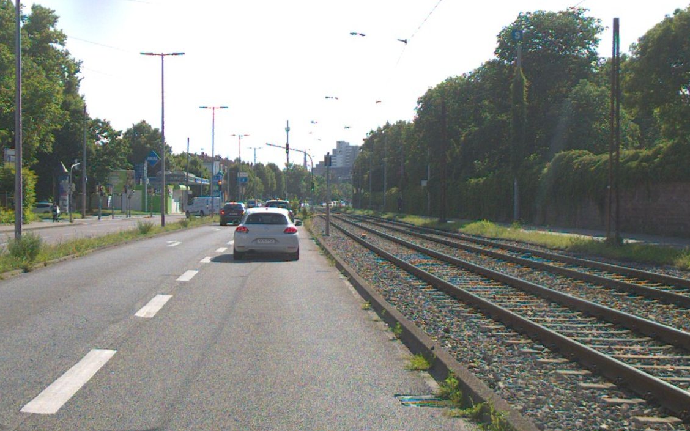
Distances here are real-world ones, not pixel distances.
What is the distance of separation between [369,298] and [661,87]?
2225 centimetres

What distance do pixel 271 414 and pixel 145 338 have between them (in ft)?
13.6

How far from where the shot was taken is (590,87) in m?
62.2

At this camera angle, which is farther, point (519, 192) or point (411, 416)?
point (519, 192)

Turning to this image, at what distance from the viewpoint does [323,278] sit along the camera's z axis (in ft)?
65.8

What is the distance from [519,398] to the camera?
25.0ft

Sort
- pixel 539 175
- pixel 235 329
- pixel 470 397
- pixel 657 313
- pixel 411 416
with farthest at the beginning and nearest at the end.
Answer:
1. pixel 539 175
2. pixel 657 313
3. pixel 235 329
4. pixel 470 397
5. pixel 411 416

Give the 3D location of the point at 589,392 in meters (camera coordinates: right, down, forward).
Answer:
(1.90, 1.32, 7.87)

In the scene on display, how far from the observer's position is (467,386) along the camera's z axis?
818 centimetres

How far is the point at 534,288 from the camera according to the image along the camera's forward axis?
1708cm

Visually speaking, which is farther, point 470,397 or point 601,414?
point 470,397

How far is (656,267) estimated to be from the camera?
23.2 metres

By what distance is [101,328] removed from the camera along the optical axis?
11584 mm

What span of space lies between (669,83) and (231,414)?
96.0ft

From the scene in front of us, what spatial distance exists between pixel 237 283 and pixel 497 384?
36.9ft

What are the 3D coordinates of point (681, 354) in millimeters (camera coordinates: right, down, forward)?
(3405, 1340, 10271)

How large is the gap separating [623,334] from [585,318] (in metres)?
1.29

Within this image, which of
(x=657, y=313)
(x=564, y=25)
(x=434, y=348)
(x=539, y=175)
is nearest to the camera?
(x=434, y=348)

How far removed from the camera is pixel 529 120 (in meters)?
68.7

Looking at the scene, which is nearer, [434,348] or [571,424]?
[571,424]

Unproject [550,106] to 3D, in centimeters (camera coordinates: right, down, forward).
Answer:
(1392, -707, 6797)

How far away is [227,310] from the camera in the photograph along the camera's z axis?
46.5ft

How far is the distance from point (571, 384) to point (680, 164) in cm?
3043
